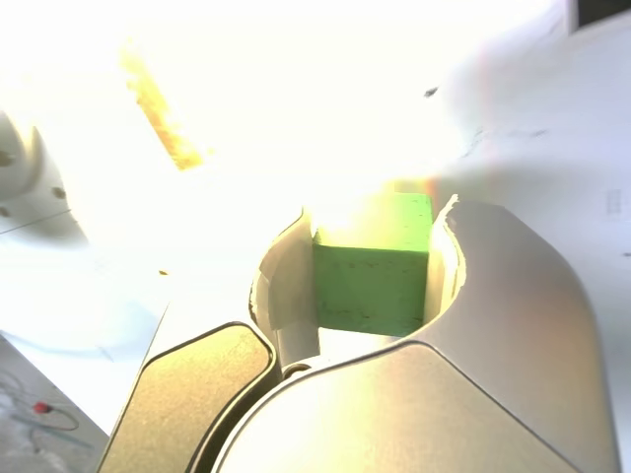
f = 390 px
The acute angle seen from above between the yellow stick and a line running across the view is 64 degrees.
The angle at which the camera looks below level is 54 degrees.
